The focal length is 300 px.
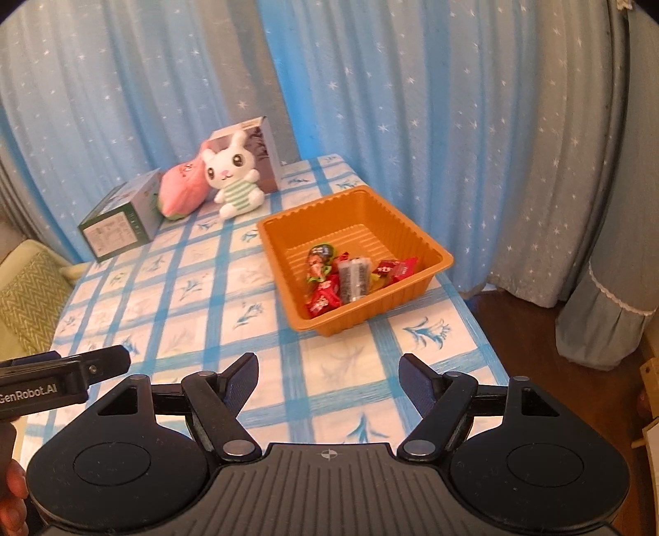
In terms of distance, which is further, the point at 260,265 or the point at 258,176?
the point at 258,176

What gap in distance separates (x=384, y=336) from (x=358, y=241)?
0.683 ft

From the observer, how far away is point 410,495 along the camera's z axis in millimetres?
44

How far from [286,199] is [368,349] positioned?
17.99 inches

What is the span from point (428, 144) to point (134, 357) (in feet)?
2.948

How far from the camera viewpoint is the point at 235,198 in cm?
65.9

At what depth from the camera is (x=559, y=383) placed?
37.59 inches

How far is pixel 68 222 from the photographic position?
1.100 m

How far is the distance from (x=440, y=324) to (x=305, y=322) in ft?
0.565

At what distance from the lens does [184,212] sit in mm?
743

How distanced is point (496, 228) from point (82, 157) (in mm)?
1690

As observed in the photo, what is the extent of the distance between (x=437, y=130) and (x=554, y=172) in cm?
49.0

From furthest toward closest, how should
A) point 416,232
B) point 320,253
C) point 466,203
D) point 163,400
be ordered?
1. point 466,203
2. point 320,253
3. point 416,232
4. point 163,400

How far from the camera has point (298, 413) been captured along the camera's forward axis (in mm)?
327

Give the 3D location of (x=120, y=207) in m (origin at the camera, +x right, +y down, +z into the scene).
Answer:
(-0.518, -0.196, 0.627)

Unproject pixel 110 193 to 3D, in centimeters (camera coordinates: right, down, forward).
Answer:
(-69.5, -29.5, 77.1)

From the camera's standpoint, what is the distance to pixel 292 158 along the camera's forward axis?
2.978 feet

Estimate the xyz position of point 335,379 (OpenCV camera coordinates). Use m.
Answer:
(0.008, 0.109, 0.352)

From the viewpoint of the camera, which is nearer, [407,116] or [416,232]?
[416,232]

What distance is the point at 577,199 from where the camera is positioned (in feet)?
2.724

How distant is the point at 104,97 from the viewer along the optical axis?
0.699 meters

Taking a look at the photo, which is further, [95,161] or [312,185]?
[95,161]

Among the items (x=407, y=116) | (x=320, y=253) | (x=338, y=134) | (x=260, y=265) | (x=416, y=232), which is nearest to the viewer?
(x=416, y=232)
